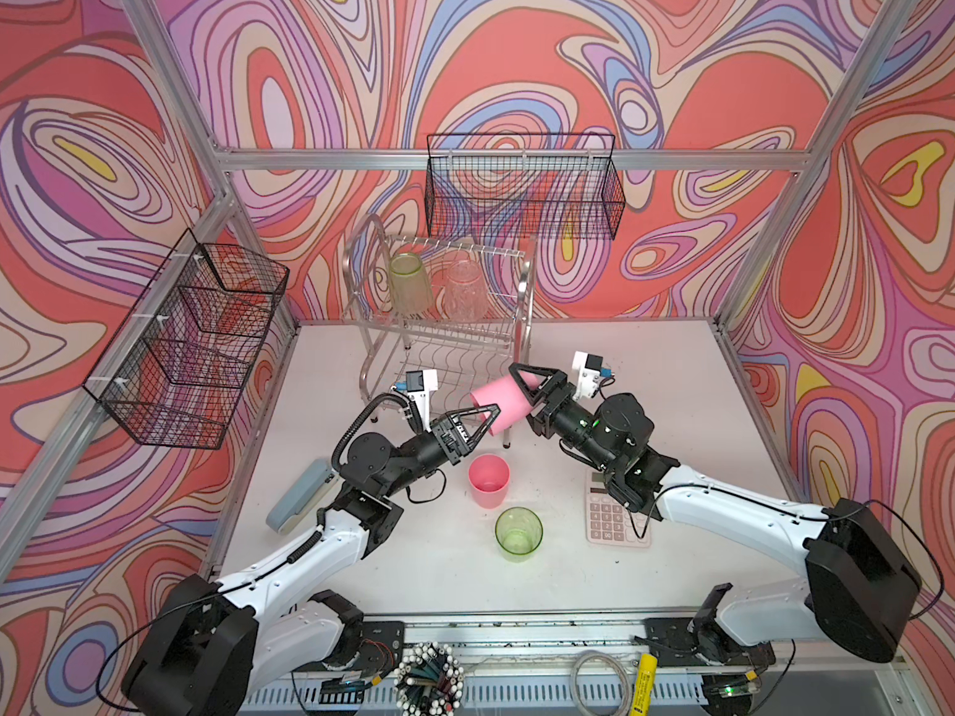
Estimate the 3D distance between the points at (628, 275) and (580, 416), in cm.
65.7
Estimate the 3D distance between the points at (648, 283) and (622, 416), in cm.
72.3
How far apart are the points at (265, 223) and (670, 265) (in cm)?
98.7
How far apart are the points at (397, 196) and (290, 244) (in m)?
0.293
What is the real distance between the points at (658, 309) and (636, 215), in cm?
32.0
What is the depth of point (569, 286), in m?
1.205
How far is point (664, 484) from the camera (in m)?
0.587
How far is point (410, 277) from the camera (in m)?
0.818
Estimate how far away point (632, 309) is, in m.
1.268
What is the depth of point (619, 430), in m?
0.577
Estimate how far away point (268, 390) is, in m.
1.145
